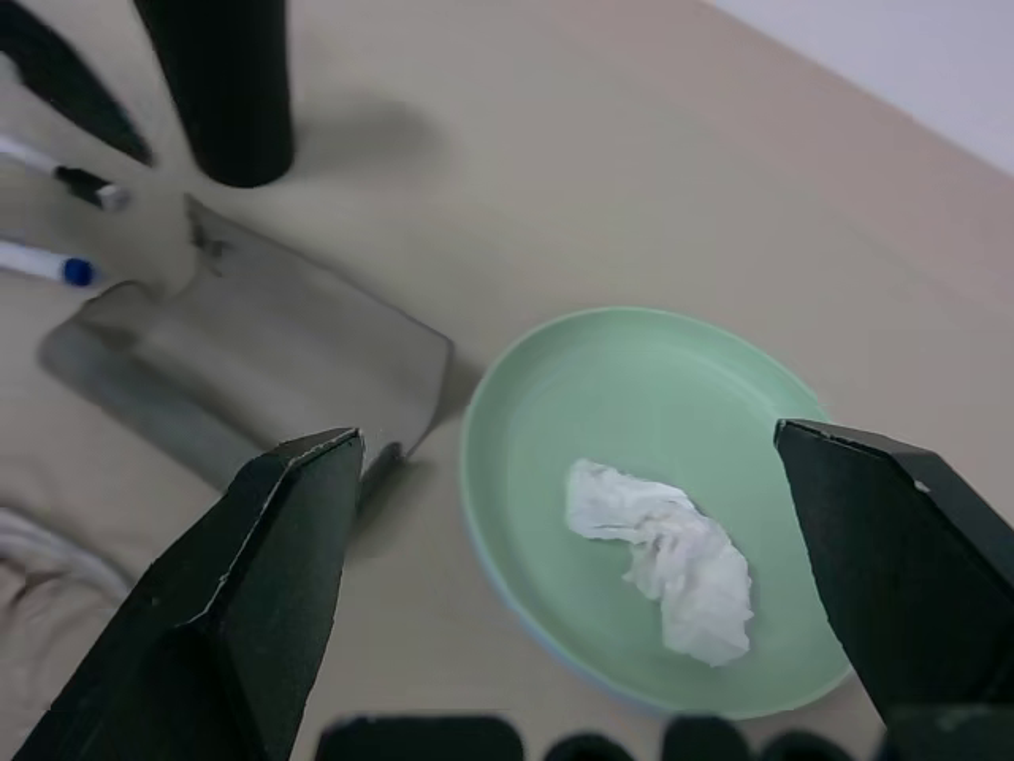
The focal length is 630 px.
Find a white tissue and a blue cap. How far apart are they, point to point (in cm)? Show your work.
White tissue: pixel (688, 566), depth: about 26.0 cm
Blue cap: pixel (80, 273), depth: about 26.7 cm
Difference in the image plane: about 29.0 cm
Depth difference = 26.7 - 26.0 = 0.7 cm
Total distance = sqrt(difference in the image plane^2 + depth difference^2) = sqrt(29.0^2 + 0.7^2) = 29.0 cm
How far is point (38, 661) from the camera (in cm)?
21.4
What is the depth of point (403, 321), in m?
0.309
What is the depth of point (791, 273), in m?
0.399
